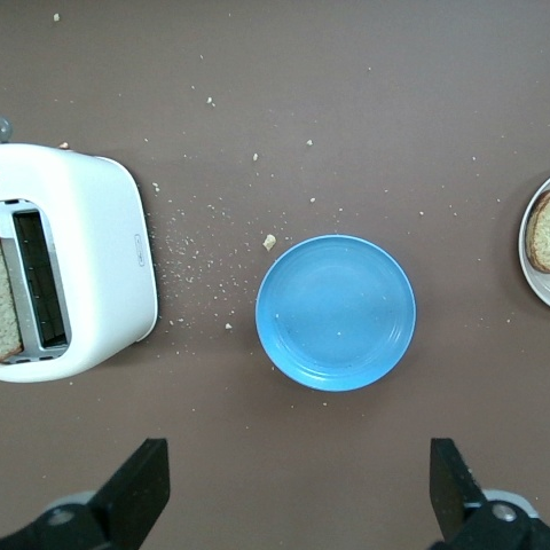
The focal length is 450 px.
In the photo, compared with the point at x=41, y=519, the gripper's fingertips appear higher.
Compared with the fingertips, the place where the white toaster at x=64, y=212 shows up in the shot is higher.
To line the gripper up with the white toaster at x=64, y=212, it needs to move 23 centimetres to the left.
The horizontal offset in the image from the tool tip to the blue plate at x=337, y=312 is 2 centimetres to the right.
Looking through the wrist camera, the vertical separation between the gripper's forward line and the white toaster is 10 centimetres up.
